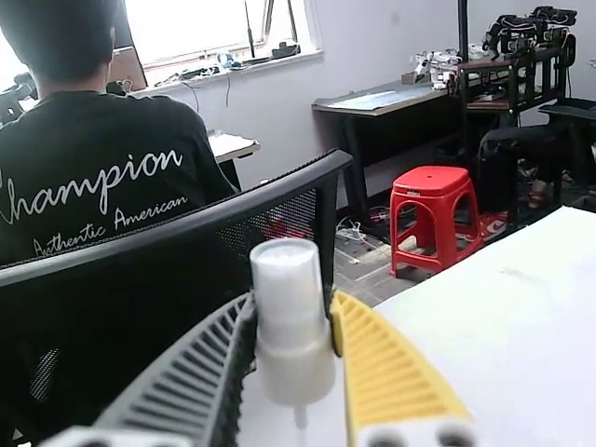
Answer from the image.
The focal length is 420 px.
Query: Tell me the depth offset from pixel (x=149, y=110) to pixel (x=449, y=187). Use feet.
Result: 3.2 ft
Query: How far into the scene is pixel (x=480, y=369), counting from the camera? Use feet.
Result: 1.3 ft
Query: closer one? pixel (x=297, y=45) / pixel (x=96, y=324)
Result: pixel (x=96, y=324)
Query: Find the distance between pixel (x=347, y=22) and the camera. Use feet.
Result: 8.0 ft
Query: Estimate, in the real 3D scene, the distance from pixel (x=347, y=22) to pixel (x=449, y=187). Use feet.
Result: 4.4 ft
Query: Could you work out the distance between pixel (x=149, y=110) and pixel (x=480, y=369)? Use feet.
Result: 1.9 ft
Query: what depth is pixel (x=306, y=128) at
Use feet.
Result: 8.2 ft
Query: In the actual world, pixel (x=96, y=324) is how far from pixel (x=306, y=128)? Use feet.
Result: 7.0 ft
